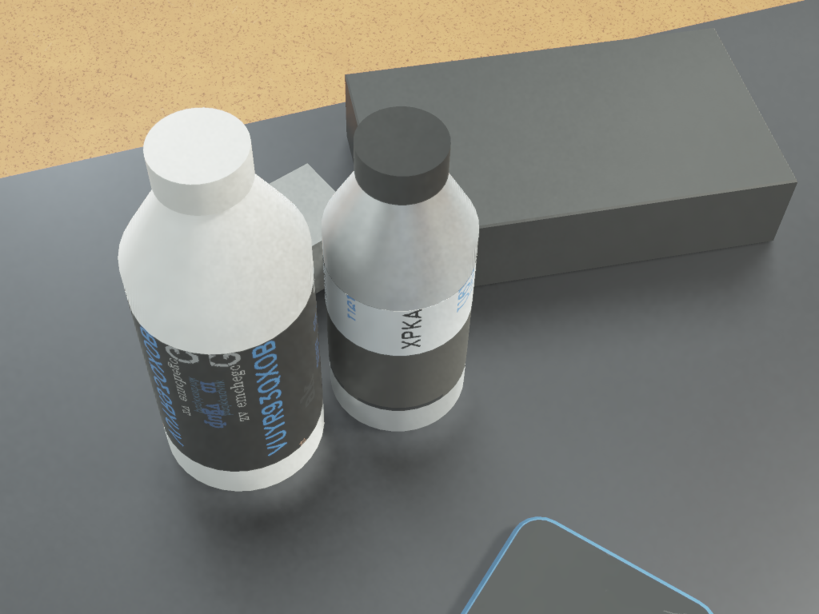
Does pixel (x=639, y=575) appear closer to the camera than the box located at (x=597, y=150) in this picture?
[1] Yes [2] No
Answer: [1]
Check whether the distance from the camera to pixel (x=216, y=358) is below 16 cm.
[1] No [2] Yes
Answer: [1]
From the camera, how far is the bottle located at (x=224, y=305)?
[1] 24.7 cm [2] 34.9 cm [3] 12.4 cm [4] 17.5 cm
Answer: [2]
Depth reading at pixel (x=76, y=205)?
[1] 93.6 cm [2] 51.5 cm
Answer: [2]
